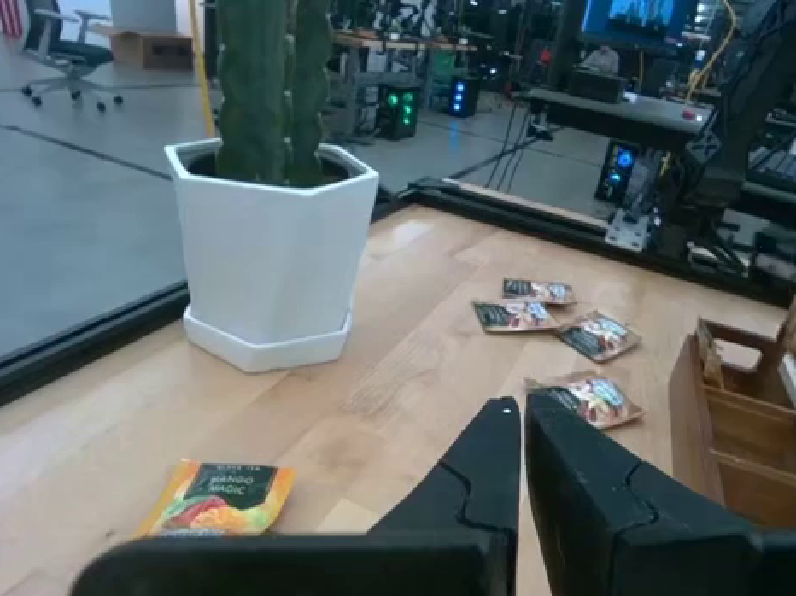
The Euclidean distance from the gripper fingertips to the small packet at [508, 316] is 430 mm.
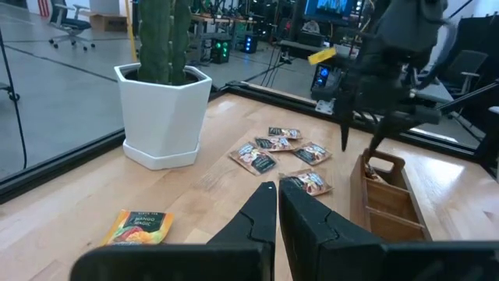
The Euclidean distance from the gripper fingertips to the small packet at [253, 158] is 364 mm.
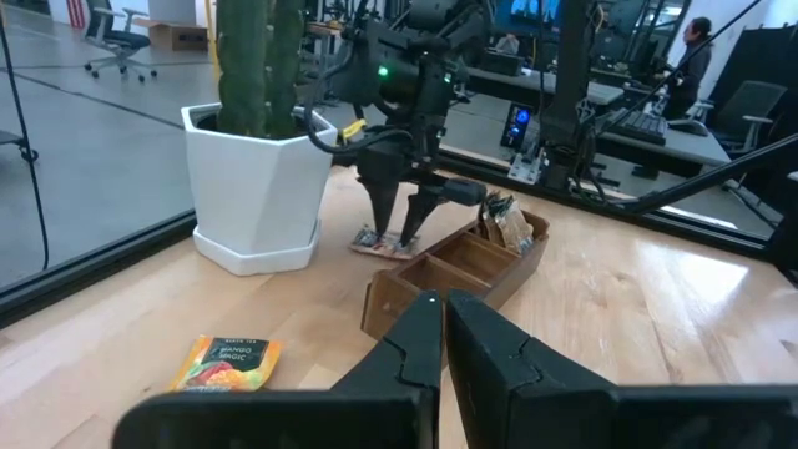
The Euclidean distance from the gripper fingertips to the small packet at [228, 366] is 235 mm.
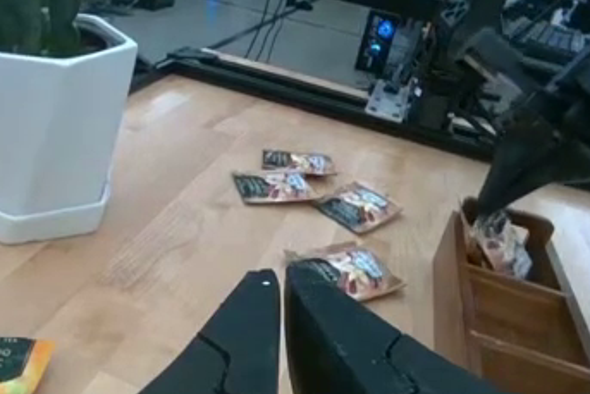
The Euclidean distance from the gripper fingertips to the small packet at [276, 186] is 433 mm.
